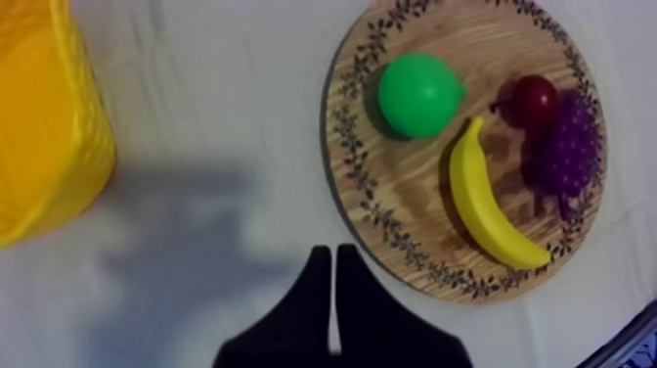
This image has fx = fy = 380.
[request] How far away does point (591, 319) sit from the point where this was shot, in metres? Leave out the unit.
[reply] 0.359
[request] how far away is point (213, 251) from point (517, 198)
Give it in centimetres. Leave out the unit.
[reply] 30.0
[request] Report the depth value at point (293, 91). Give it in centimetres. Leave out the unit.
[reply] 33.3
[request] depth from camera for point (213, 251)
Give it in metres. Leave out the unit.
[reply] 0.322
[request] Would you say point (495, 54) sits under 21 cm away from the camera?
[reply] Nope.
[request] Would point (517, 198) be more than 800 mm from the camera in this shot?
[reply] Nope.
